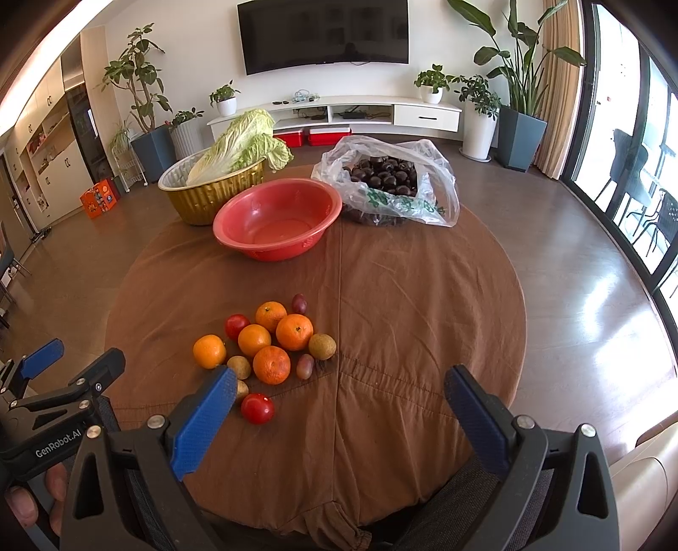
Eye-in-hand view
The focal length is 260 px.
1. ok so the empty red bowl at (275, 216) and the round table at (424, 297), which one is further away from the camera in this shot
the empty red bowl
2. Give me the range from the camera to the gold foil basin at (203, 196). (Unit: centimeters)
approximately 38.9 centimeters
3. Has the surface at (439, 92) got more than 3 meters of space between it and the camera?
no
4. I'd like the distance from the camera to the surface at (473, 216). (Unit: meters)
approximately 0.429 meters
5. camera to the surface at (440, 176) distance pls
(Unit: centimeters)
approximately 40.0 centimeters
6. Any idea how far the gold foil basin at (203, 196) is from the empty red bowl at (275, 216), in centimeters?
approximately 13.9 centimeters
